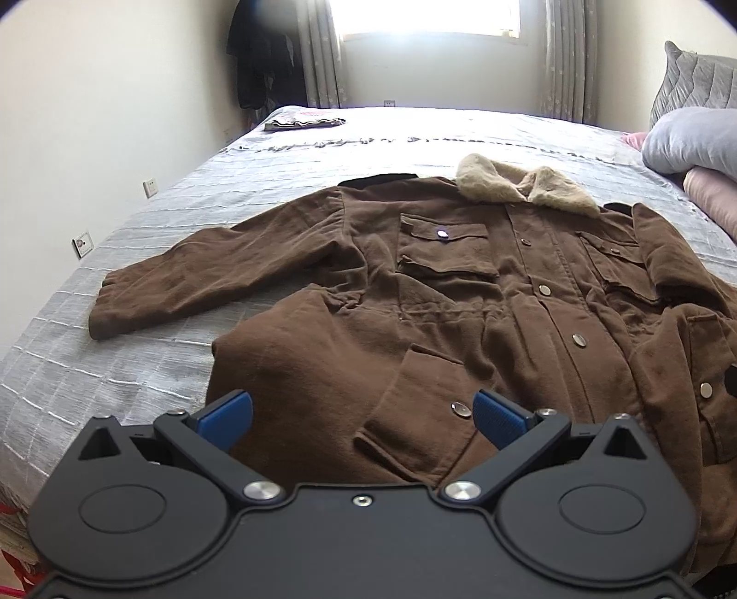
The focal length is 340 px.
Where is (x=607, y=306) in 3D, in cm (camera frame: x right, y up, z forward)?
(30.0, 0.5, 33.8)

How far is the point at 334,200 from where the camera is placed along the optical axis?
0.510 m

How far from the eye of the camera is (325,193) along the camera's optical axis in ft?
1.716

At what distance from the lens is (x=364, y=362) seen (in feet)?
0.856

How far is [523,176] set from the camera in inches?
23.36

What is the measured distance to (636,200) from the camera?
0.595m

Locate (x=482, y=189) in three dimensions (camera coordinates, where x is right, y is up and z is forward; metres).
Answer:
(0.200, 0.197, 0.508)

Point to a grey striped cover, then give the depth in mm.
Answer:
(138, 221), 614 mm

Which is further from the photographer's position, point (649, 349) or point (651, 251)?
point (651, 251)

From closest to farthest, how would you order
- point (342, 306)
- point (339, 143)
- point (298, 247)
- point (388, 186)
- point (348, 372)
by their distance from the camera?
1. point (348, 372)
2. point (342, 306)
3. point (298, 247)
4. point (388, 186)
5. point (339, 143)

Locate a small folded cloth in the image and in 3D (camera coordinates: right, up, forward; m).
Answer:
[304, 122], at (-0.209, 0.710, 1.147)

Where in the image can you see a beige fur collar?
(525, 187)

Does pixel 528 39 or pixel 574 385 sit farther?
pixel 528 39

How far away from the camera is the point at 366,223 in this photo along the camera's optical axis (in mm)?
478

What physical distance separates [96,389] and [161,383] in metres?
0.093

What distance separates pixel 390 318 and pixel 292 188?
1.451 feet

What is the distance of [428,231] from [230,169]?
2.040ft

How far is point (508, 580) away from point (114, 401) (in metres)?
0.378

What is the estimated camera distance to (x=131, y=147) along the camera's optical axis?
1197 millimetres

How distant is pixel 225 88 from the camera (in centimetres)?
186.5

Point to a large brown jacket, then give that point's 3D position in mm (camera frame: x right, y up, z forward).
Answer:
(461,295), at (111, 17, 364)
